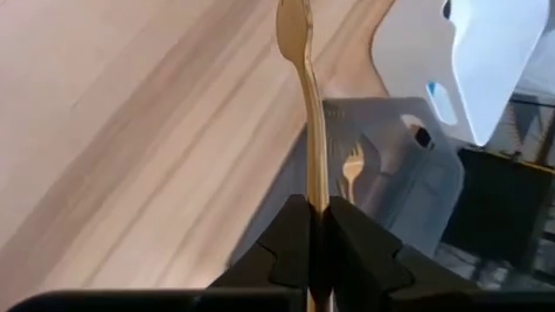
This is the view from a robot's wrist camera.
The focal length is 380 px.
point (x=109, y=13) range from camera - 194 mm
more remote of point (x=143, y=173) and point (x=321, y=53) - point (x=321, y=53)
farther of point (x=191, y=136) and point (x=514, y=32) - point (x=514, y=32)
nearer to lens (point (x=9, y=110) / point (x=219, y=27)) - point (x=9, y=110)
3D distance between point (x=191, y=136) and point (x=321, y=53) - 128 mm
